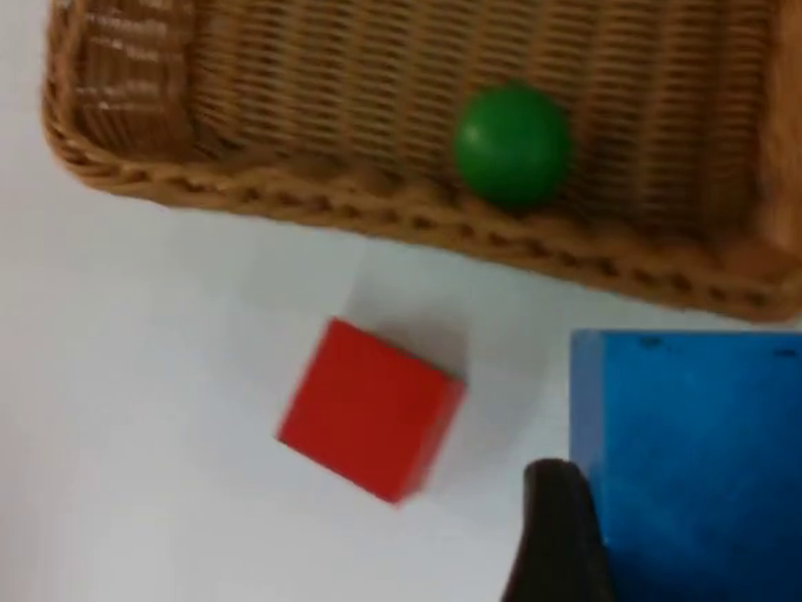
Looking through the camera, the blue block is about 101 millimetres away.
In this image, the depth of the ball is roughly 297 millimetres.
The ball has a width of 42 millimetres.
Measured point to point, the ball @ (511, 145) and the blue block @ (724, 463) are 209 millimetres apart.
